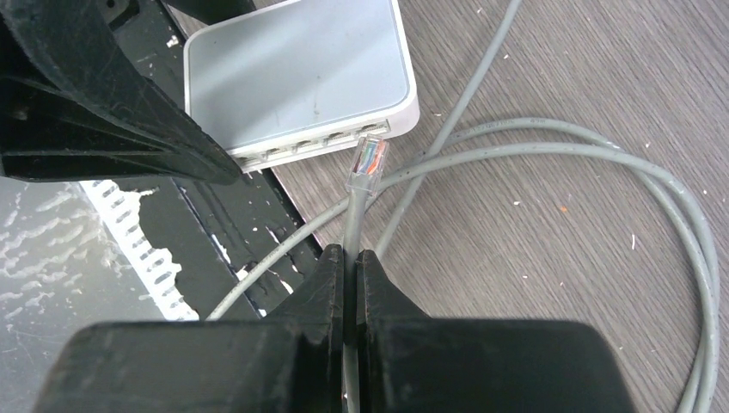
- Camera distance of point (290, 307)?
(1) 9 centimeters
(2) 15 centimeters
- (1) 9 centimeters
- how far is point (693, 372) from point (456, 67) in real life
(1) 47 centimeters
(2) 91 centimeters
(3) 25 centimeters
(4) 13 centimeters
- (3) 25 centimeters
- What's the depth to point (588, 132)?
(1) 83 centimeters
(2) 22 centimeters
(3) 43 centimeters
(4) 164 centimeters
- (2) 22 centimeters
- Point (54, 200) or point (102, 166): which one is nearer the camera?
(1) point (54, 200)
(2) point (102, 166)
- (2) point (102, 166)
- How far does the camera sit from point (456, 67)?
(1) 24 centimeters
(2) 12 centimeters
(3) 51 centimeters
- (1) 24 centimeters
